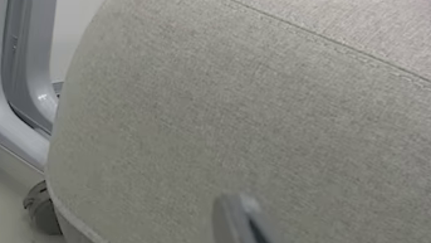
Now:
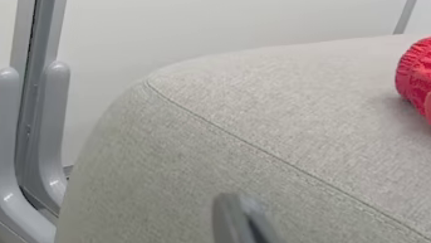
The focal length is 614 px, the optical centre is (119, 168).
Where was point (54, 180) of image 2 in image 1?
[43, 94]
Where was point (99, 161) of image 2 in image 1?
[101, 49]
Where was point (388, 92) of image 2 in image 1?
out of view
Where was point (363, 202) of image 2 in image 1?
[400, 67]
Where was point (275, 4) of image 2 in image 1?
out of view
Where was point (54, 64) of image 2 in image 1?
out of view
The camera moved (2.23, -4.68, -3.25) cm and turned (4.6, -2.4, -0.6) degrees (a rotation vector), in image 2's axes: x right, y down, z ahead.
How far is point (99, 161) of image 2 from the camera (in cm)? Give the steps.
In image 1: (101, 49)
Lens distortion: small
With the camera's turn undone = (101, 49) rotated by (-4.6, 2.4, 0.6) degrees = (128, 99)
Shift in y = 99 - 161 = -62 px
Pixels from centre = 99 - 168 = -69 px
Depth = (focal length * move down - pixels from centre * move ahead) / shift = (614 * (-4.68) - (-69) * (-3.25)) / (-62) = (-2873.52 - 224.25) / (-62) = -3097.77 / (-62) = 50.0 cm
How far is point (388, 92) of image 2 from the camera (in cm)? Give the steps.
In image 1: out of view, so can't triangulate
Estimated depth: about 46.6 cm
